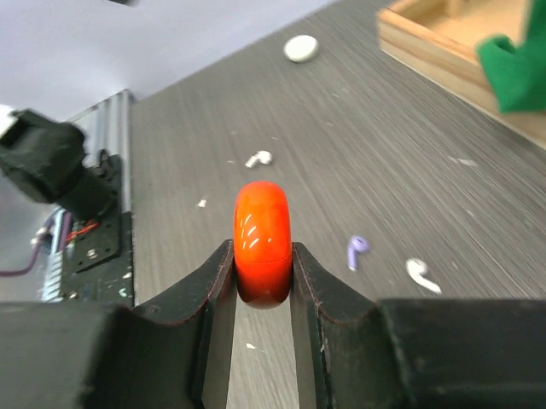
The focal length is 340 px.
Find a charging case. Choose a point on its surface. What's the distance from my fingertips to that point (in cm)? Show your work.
Where the fingertips would meet: pixel (263, 248), depth ≈ 14.9 cm
Charging case: pixel (263, 243), depth ≈ 11.0 cm
Forward = object depth − fingertip depth = 11.0 − 14.9 = -3.9 cm
Right of the fingertips ≈ 0.0 cm
Down from the fingertips ≈ -0.6 cm
Straight-line distance = √(forward² + right² + down²) = √((-3.9)² + 0.0² + (-0.6)²) = 3.9 cm
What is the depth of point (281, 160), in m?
0.413
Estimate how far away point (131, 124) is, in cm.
59.0
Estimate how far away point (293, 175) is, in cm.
39.3
